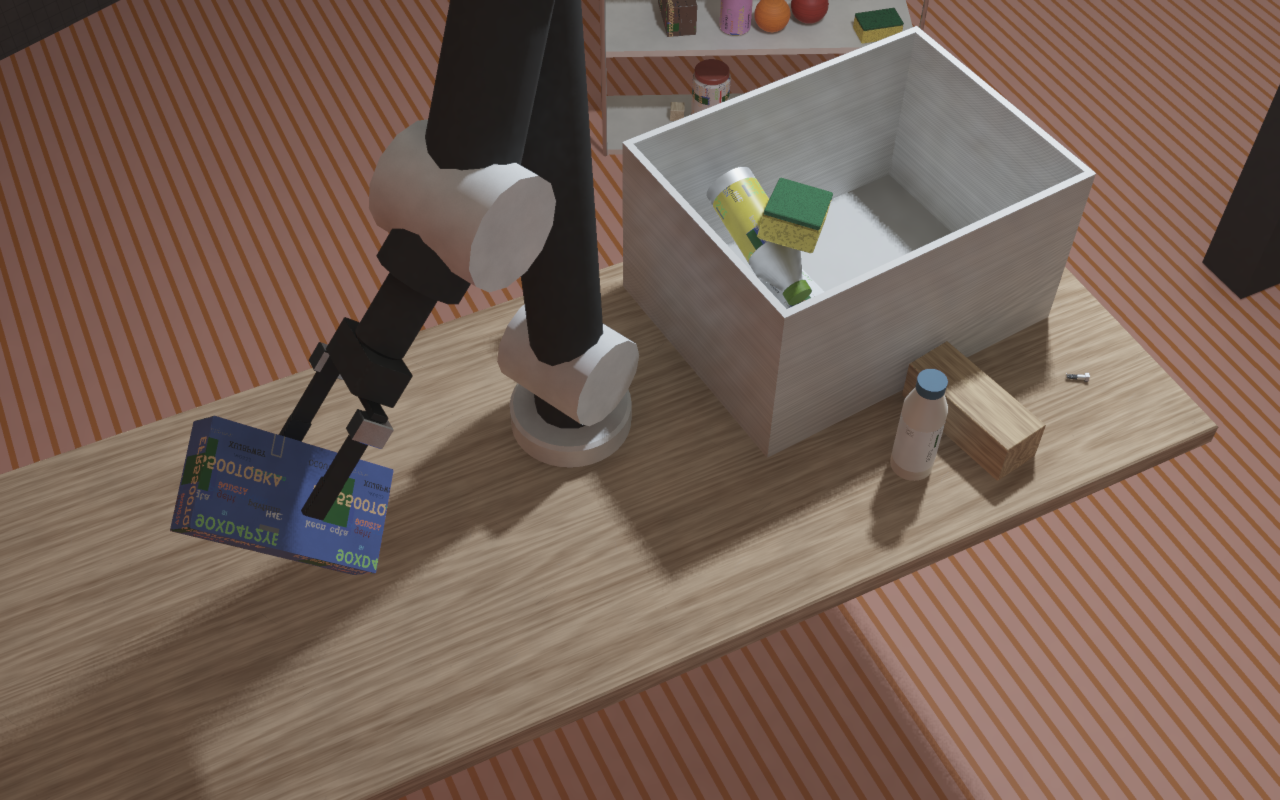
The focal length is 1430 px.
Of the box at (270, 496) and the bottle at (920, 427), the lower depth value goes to the box.
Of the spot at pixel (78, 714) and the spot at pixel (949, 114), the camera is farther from the spot at pixel (949, 114).
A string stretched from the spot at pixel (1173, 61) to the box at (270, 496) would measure 286 centimeters.
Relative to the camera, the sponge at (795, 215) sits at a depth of 149 centimeters.
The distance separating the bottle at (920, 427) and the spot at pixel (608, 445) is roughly 33 centimeters.
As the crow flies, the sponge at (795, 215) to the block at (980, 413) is 29 centimeters.
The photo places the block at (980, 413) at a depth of 150 centimeters.
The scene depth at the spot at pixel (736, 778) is 222 centimeters.
